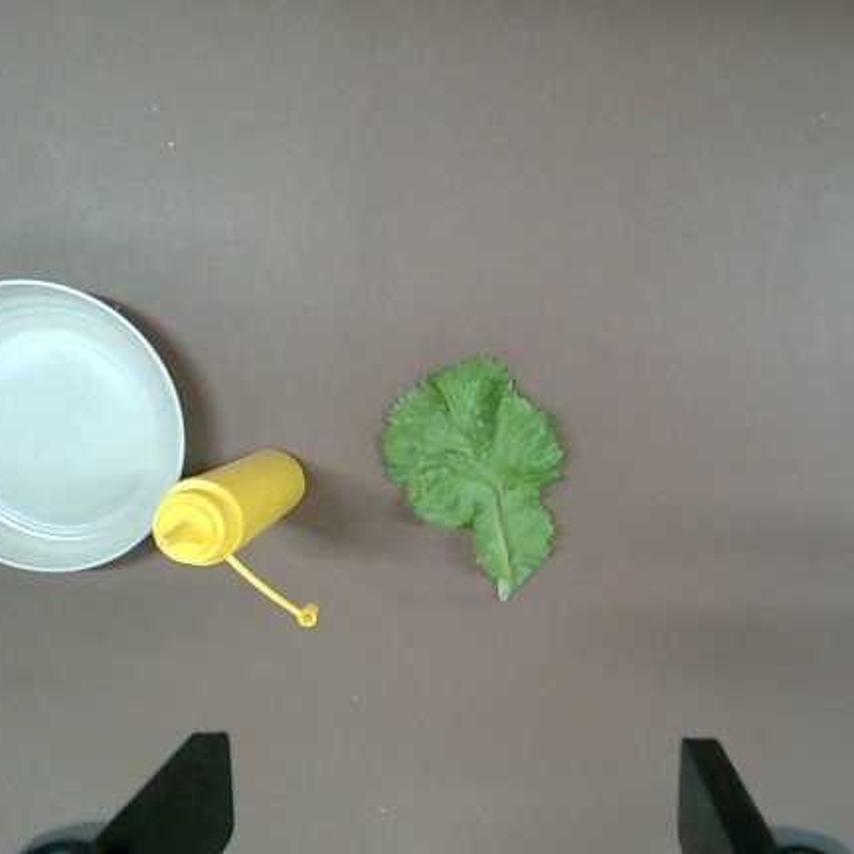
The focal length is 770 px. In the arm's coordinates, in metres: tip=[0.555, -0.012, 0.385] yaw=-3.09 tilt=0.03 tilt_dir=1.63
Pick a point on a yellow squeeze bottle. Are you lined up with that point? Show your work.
Yellow squeeze bottle: pixel (220, 509)
Going straight down, the gripper lands at: (491, 485)
Gap right in the picture ~ -0.141 m
Gap up in the picture ~ 0.008 m (as if seen from straight overhead; perspective puts the point's pixel below the landing spot)
Picture right, in the arm's axes = (cos(yaw), sin(yaw)) = (cos(-3.09), sin(-3.09)) = (-0.999, -0.052)
Picture up, in the arm's axes = (-sin(yaw), cos(yaw)) = (0.052, -0.999)
Move = gap right * picture right + gap up * picture up = -0.141 * (-0.999, -0.052) + 0.008 * (0.052, -0.999) = (0.141, -0.001) m
Goal = tip + move = (0.555, -0.012) + (0.141, -0.001) = (0.696, -0.013) m
Length of the move = sqrt(0.141**2 + (-0.001)**2) = 0.141 m
Lined up (within 0.02 m)? 0.141 >= 0.02, so no
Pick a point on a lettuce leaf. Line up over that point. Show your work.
Lettuce leaf: pixel (471, 449)
Going straight down, the gripper lands at: (491, 485)
Gap right in the picture ~ -0.014 m
Gap up in the picture ~ 0.025 m
Picture right, in the arm's axes = (cos(yaw), sin(yaw)) = (cos(-3.09), sin(-3.09)) = (-0.999, -0.052)
Picture up, in the arm's axes = (-sin(yaw), cos(yaw)) = (0.052, -0.999)
Move = gap right * picture right + gap up * picture up = -0.014 * (-0.999, -0.052) + 0.025 * (0.052, -0.999) = (0.015, -0.024) m
Goal = tip + move = (0.555, -0.012) + (0.015, -0.024) = (0.570, -0.036) m
Length of the move = sqrt(0.015**2 + (-0.024)**2) = 0.028 m
Lined up already (within 0.02 m)? 0.028 >= 0.02, so no
